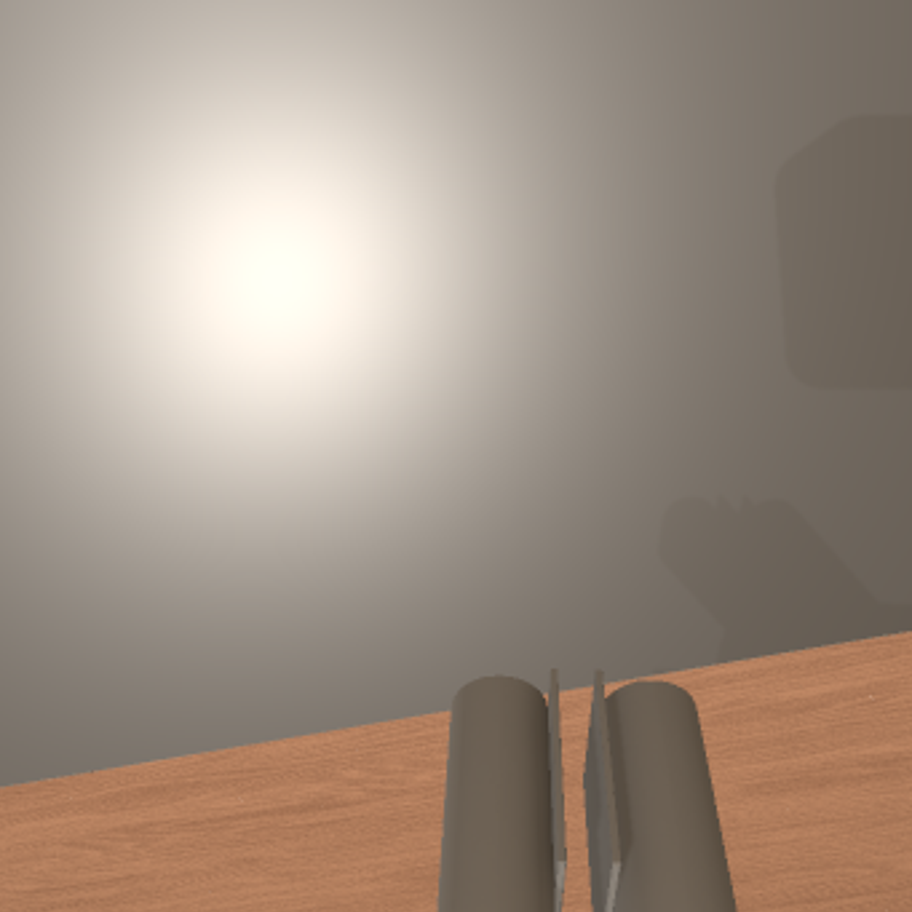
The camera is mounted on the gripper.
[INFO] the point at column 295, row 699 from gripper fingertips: 16 cm
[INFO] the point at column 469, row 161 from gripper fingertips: 12 cm
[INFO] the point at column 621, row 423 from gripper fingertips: 11 cm
